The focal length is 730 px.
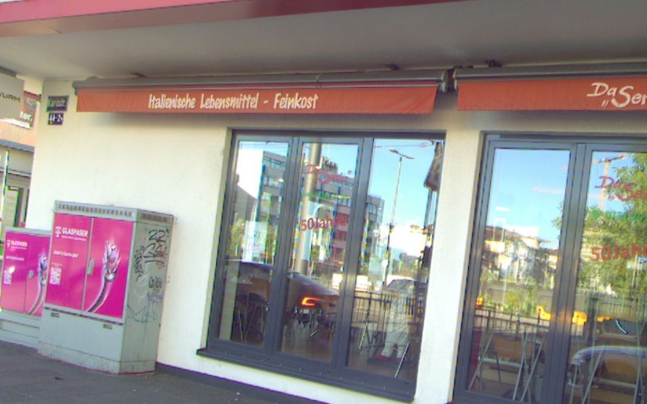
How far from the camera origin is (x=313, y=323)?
11703mm

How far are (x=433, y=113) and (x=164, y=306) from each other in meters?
3.87

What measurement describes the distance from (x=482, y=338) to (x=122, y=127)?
501cm

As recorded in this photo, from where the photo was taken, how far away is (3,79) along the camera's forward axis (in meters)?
10.0

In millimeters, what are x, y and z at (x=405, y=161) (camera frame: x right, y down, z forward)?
(1726, -787, 15133)

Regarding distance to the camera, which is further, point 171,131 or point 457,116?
point 171,131

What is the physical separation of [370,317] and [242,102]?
13.4 feet

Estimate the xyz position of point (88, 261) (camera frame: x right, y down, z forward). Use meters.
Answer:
(-2.57, 0.65, 8.46)

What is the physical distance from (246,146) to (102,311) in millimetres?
2328

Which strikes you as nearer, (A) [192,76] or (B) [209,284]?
(B) [209,284]

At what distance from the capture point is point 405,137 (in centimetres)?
692

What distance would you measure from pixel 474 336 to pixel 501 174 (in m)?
1.47

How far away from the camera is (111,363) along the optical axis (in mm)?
7989

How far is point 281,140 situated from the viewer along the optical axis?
7.78 m

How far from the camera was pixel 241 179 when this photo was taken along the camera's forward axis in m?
8.43

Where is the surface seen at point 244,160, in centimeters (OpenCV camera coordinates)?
(-85, -43, 837)

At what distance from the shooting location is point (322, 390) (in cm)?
701

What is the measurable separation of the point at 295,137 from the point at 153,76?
2214 mm

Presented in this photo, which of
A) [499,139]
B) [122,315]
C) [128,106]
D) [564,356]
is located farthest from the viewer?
[128,106]

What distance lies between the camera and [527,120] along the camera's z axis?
6.14 meters

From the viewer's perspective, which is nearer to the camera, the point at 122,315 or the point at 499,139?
the point at 499,139

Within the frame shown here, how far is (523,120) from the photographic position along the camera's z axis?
20.2ft

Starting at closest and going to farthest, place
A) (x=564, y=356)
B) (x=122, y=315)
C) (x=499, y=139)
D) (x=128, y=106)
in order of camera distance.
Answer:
(x=564, y=356)
(x=499, y=139)
(x=122, y=315)
(x=128, y=106)
